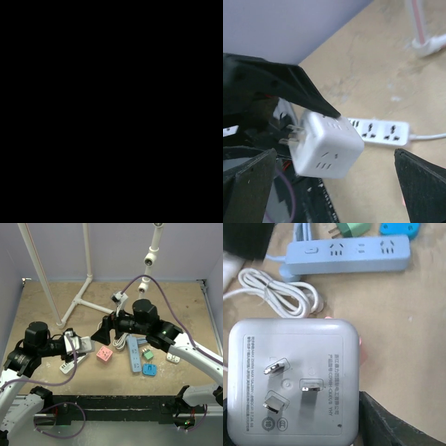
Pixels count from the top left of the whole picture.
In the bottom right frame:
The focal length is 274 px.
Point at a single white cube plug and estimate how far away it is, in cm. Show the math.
Pixel: (293, 354)
Edge pixels: (228, 383), (358, 384)
Size in the image = √((358 - 228)² + (384 - 383)²) = 130 px
Physical size ≈ 5.6 cm
Distance from the camera = focal length · physical size / size in the image = 274 · 5.6 / 130 = 11.8 cm
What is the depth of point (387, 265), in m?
0.381
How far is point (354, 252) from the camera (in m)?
0.379
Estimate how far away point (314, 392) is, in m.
0.114
